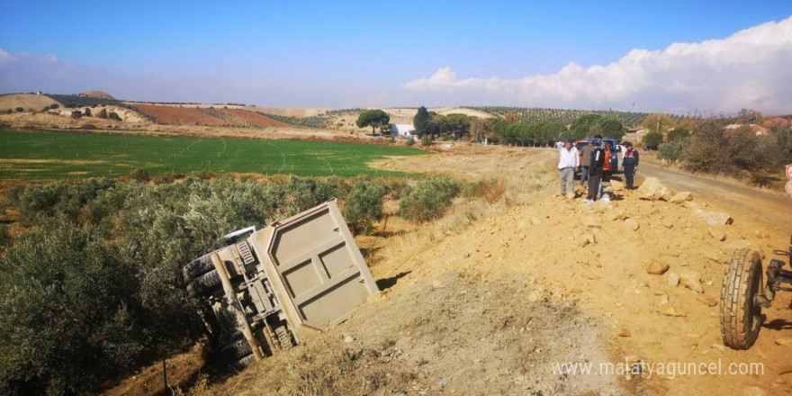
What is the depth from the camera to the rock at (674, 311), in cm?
538.7
